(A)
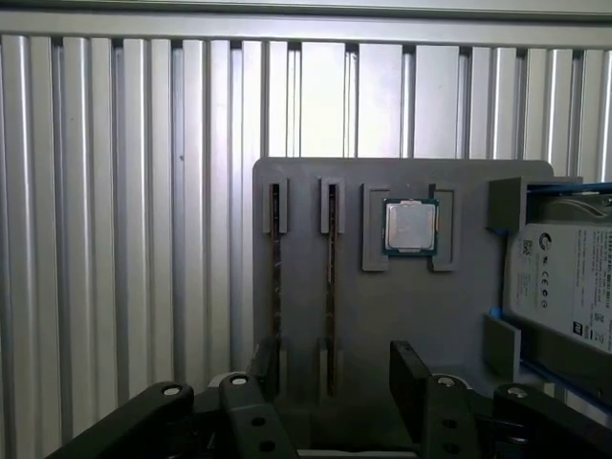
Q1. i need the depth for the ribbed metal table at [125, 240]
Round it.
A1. 26 centimetres

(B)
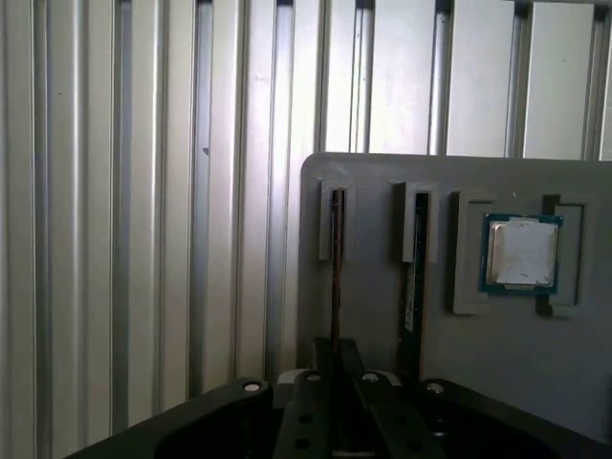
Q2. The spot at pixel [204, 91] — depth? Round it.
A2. 19 centimetres

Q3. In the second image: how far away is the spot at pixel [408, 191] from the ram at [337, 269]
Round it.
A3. 5 centimetres

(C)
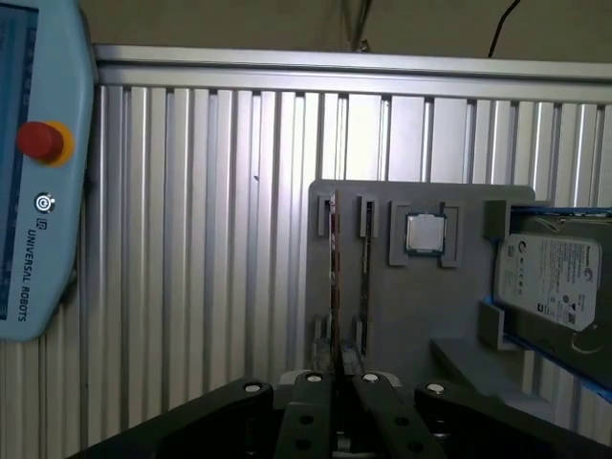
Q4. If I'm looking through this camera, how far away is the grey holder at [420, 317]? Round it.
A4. 35 centimetres

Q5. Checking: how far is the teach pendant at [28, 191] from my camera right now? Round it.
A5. 31 centimetres

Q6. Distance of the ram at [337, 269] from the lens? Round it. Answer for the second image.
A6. 18 centimetres

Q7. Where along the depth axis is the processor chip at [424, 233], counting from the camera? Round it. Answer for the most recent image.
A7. 33 centimetres

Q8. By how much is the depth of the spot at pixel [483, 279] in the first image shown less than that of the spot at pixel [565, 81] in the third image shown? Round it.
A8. 8 centimetres

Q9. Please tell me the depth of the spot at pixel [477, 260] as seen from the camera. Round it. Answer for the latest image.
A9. 34 centimetres

